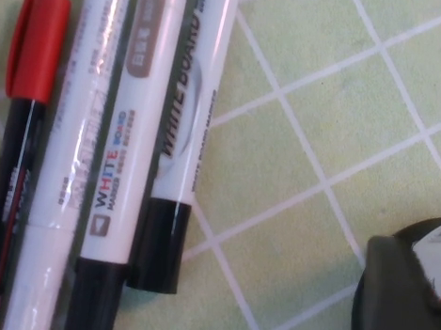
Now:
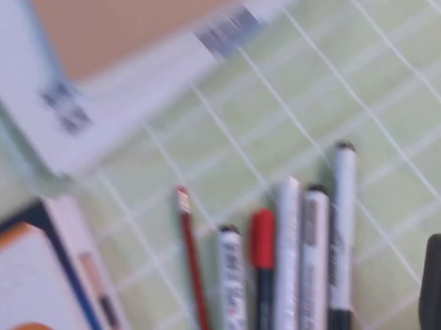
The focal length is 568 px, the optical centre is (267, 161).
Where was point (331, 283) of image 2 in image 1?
[162, 150]
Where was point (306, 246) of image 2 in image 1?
[126, 75]
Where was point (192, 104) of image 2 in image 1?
out of view
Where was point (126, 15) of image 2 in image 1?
out of view
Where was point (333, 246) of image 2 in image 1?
[179, 85]
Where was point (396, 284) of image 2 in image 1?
[277, 172]
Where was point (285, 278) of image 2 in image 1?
[71, 126]
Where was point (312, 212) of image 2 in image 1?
[152, 13]
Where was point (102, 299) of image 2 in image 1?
out of view
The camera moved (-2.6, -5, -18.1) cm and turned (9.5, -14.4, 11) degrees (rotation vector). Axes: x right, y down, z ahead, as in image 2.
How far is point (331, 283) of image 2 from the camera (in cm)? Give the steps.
Match in image 1: (162, 150)
Lens distortion: small
With the camera's turn undone = (162, 150) rotated by (-9.5, 14.4, -11) degrees = (314, 251)
Shift in y = 251 - 283 = -32 px
Pixels from centre = 251 - 161 = 90 px
Depth = (focal length × move down - pixels from centre × move ahead) / shift = (568 × (-5) - 90 × (-18.1)) / (-32) = (-2840 - (-1629)) / (-32) = -1211 / (-32) = 37.8 cm
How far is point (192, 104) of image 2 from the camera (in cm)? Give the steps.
Match in image 1: out of view, so can't triangulate
Estimated depth ≈ 43.9 cm
